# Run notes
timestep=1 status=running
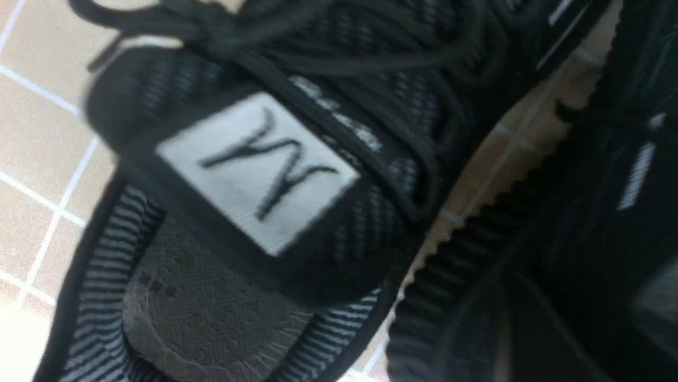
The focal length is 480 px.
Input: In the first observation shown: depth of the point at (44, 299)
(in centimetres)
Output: 18.7 cm.
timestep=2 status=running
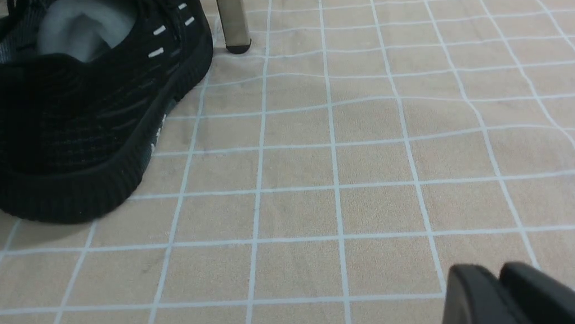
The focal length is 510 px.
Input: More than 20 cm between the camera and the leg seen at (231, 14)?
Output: Yes.
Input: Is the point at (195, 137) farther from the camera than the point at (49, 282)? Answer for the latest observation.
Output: Yes.
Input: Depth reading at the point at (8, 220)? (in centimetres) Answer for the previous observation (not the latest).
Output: 18.3 cm.
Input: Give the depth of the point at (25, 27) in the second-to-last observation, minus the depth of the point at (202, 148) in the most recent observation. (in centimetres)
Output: -13.8 cm.
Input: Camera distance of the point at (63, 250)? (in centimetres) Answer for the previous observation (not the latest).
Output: 18.4 cm.
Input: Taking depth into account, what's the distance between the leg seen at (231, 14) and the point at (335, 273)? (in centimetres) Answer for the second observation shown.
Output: 21.5 cm.
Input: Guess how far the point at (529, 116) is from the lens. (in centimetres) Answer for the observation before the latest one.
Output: 16.8 cm.
